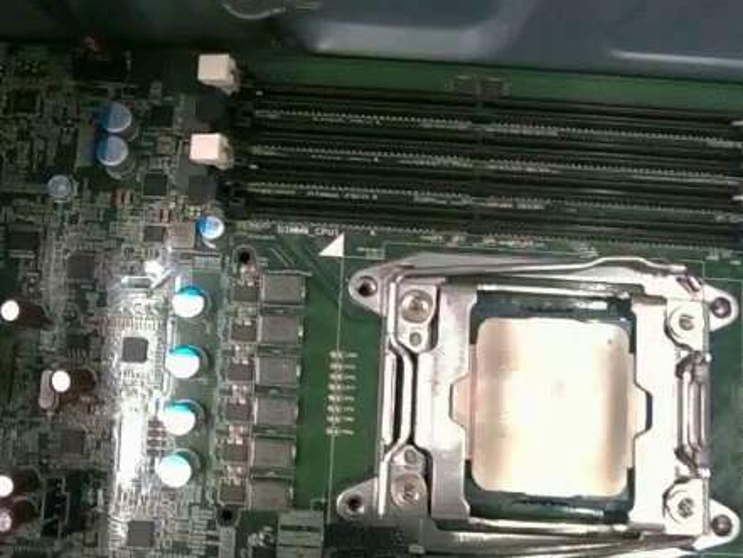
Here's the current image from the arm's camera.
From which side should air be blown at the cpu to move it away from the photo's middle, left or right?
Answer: left
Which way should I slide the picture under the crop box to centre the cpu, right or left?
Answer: left
